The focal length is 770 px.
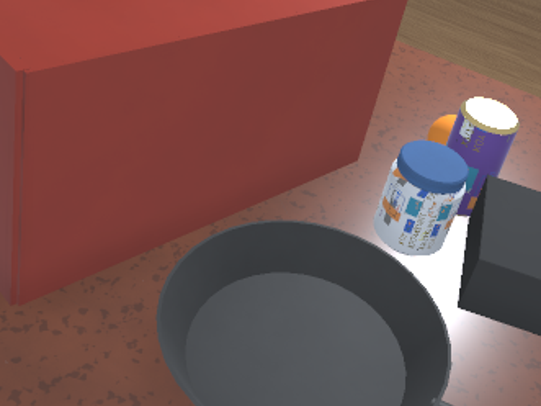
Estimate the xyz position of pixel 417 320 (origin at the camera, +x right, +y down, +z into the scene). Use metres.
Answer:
(0.130, 0.102, 0.686)

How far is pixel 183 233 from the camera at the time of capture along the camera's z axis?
2.473 feet

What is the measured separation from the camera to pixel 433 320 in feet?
2.20

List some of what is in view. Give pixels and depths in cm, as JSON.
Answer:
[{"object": "box", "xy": [518, 257], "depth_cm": 71.5}, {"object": "jar", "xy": [420, 198], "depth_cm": 73.8}]

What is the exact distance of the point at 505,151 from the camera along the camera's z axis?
80.1cm

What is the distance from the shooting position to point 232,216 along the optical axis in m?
0.79

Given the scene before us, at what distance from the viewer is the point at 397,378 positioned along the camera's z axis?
0.66 metres

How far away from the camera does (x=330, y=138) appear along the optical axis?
829mm

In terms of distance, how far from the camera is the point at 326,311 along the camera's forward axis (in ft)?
2.32

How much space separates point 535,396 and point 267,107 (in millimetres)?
351

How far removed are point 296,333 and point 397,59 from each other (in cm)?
56.2

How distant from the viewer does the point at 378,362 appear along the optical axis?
674 millimetres

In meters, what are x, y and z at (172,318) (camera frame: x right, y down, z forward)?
(-0.075, 0.089, 0.641)
